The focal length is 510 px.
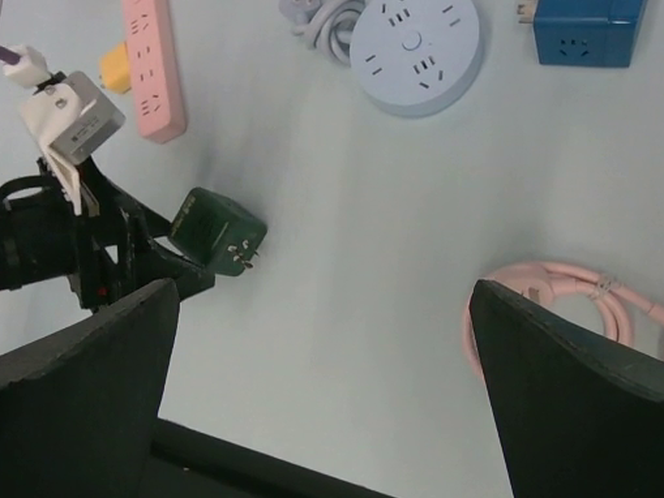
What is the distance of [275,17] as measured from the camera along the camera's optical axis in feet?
1.790

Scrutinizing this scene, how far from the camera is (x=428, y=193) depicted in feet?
1.401

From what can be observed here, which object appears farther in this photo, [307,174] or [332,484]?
[307,174]

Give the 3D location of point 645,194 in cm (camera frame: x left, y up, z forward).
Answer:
(-20.8, 3.6, 36.2)

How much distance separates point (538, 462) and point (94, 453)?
3.50 inches

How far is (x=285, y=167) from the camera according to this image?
1.621 feet

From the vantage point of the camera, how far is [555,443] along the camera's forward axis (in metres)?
0.099

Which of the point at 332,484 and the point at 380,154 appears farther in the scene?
the point at 380,154

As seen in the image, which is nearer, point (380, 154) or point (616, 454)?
point (616, 454)

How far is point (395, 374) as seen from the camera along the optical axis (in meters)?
0.401

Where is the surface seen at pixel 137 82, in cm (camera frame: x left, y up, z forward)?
(21.3, 17.9, 57.2)

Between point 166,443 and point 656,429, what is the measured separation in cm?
47.5

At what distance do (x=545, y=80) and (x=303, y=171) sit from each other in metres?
0.211

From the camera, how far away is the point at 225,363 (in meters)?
0.468

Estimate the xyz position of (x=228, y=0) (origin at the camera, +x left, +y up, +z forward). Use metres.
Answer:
(0.114, 0.267, 0.579)

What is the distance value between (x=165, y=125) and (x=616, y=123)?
16.05 inches

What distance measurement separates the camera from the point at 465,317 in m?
0.388

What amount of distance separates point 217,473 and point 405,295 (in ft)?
0.737

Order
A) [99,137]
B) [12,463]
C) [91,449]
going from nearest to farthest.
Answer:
[12,463] → [91,449] → [99,137]

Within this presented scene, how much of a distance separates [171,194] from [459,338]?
0.330m

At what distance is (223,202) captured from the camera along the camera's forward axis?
448 millimetres

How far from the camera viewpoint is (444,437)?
1.230ft

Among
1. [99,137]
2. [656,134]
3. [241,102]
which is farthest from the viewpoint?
[241,102]
